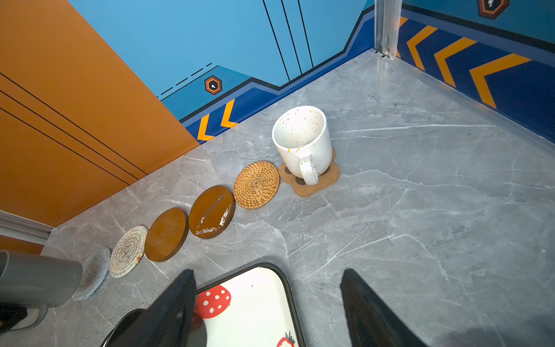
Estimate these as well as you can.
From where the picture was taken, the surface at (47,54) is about 38.2 centimetres away.
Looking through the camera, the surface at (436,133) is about 32.8 centimetres away.
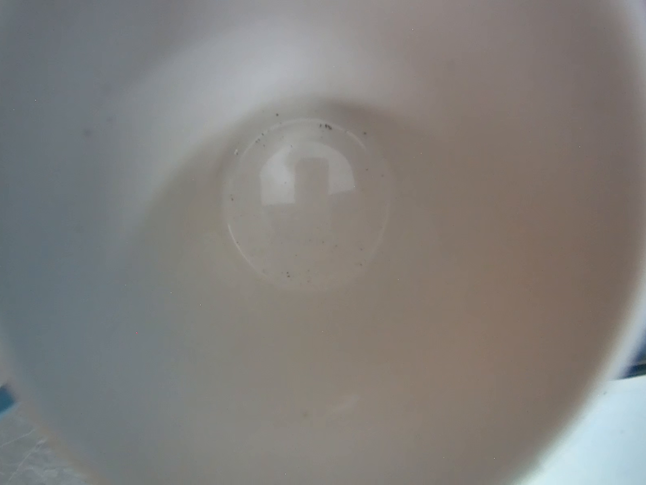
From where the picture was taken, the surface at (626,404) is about 18.9 centimetres away.
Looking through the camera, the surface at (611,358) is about 5.1 centimetres away.
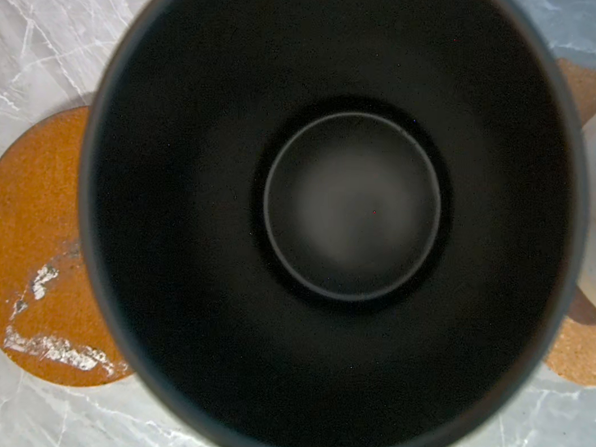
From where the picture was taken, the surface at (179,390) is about 6.4 centimetres away.
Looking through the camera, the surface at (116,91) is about 6.6 centimetres away.
